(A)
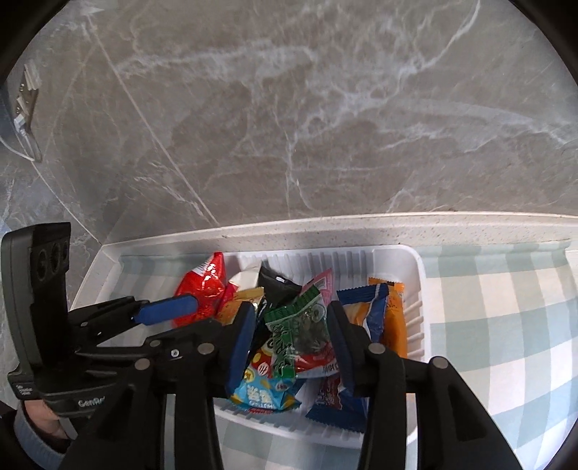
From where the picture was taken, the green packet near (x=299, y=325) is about 18 centimetres away.
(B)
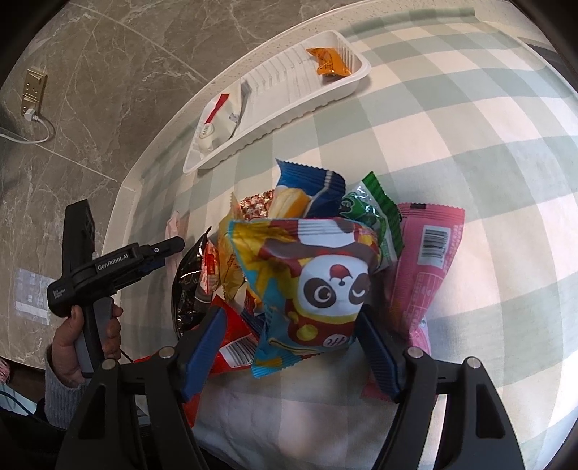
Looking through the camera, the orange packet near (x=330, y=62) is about 18 centimetres away.
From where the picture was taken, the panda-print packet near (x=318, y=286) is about 9 centimetres away.
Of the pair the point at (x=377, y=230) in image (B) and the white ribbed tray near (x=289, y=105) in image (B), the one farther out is the white ribbed tray near (x=289, y=105) in image (B).
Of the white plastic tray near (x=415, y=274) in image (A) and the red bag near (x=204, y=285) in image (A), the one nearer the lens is the white plastic tray.
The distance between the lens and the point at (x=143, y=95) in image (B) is 29 centimetres.
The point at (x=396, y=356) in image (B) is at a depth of 7 centimetres.
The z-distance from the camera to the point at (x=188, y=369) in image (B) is 6 centimetres.
